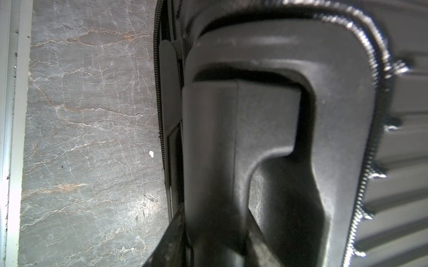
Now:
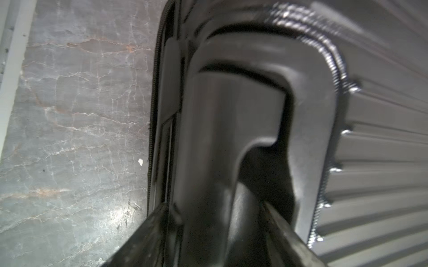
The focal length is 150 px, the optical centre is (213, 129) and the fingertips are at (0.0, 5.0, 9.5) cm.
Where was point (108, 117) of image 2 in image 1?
[114, 110]
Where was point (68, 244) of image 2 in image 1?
[92, 234]
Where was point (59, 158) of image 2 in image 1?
[74, 154]
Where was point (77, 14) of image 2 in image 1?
[72, 7]
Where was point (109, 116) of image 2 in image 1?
[116, 109]
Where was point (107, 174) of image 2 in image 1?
[121, 168]
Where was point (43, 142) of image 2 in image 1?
[57, 139]
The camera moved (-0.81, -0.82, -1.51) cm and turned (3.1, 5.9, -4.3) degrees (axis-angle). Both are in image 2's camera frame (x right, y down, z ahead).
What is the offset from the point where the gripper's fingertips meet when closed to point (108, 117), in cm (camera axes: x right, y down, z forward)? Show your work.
In image 1: (114, 110)
Lens distortion: small
Corrected for the turn = (114, 110) rotated by (-3.1, -5.9, 4.3) degrees = (93, 109)
Parallax in x = 93 - 108 = -15 px
Pixels from centre = 93 - 213 = -120 px
Depth = (focal length * move right - pixels from centre * move ahead) / parallax = (150 * (-0.81) - (-120) * (-1.51)) / (-15) = (-121.5 - 181.2) / (-15) = -302.7 / (-15) = 20.2 cm
Right of the camera = (x - centre x) * depth / focal length = (108 - 213) * 20.2 / 150 = -14.1 cm
Down from the camera = (y - centre y) * depth / focal length = (117 - 129) * 20.2 / 150 = -1.6 cm
Offset = (right, down, depth) - fingertips = (-14.1, -1.6, 20.2) - (0.0, 5.0, 9.5) = (-14.1, -6.6, 10.7) cm
Between the fingers? no
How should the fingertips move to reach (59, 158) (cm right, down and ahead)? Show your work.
In image 1: (74, 154)
Lens distortion: small
Corrected for the turn = (74, 154) rotated by (-3.1, -5.9, 4.3) degrees = (38, 153)
Parallax in x = 38 - 59 = -21 px
Pixels from centre = 38 - 213 = -175 px
Depth = (focal length * move right - pixels from centre * move ahead) / parallax = (150 * (-0.81) - (-175) * (-1.51)) / (-21) = (-121.5 - 264.25) / (-21) = -385.75 / (-21) = 18.4 cm
Right of the camera ~ -19.0 cm
Down from the camera ~ 3.4 cm
Offset = (right, down, depth) - fingertips = (-19.0, 3.4, 18.4) - (0.0, 5.0, 9.5) = (-19.0, -1.6, 8.9) cm
Between the fingers? no
